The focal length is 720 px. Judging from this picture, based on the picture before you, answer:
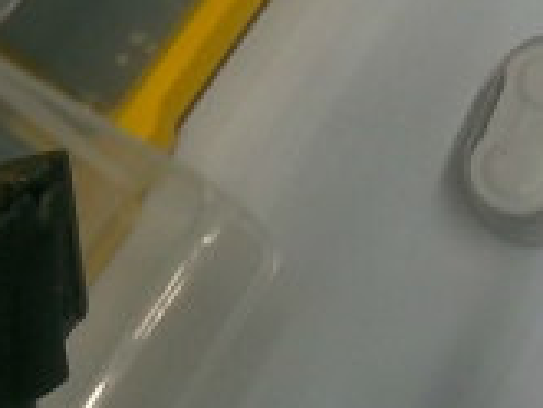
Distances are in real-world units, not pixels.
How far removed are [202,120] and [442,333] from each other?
11.1cm

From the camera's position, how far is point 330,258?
0.734ft

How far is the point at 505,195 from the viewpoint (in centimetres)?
19.5

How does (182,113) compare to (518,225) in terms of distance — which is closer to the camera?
(518,225)

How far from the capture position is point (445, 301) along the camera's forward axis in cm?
20.8

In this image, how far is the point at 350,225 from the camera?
22.5 cm

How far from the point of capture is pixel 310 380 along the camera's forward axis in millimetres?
213

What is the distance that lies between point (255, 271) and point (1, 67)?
0.356ft

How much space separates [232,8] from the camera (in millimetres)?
241

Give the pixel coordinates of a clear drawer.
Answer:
[120,287]

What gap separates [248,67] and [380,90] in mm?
50

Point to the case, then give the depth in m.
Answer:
(541, 143), 0.197 m

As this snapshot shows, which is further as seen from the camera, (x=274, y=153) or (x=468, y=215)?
(x=274, y=153)

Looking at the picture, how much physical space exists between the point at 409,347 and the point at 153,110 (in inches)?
4.26

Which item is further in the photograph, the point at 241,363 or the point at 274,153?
the point at 274,153

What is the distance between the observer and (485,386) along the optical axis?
19.7 centimetres

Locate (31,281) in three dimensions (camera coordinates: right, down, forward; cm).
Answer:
(-2.5, 0.8, 8.0)

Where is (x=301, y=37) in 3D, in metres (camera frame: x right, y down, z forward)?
(0.011, -0.060, 0.254)

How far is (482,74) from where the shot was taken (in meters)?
0.23
